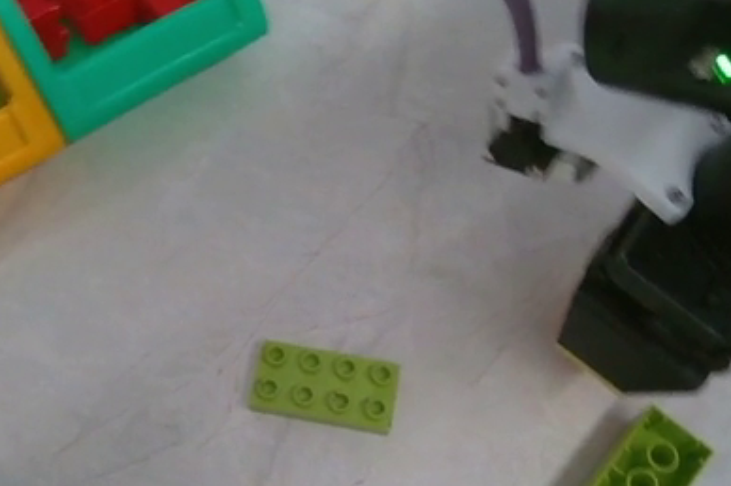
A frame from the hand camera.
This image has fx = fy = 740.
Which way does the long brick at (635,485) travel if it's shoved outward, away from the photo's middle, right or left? Right
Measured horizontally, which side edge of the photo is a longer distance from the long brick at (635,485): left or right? Left
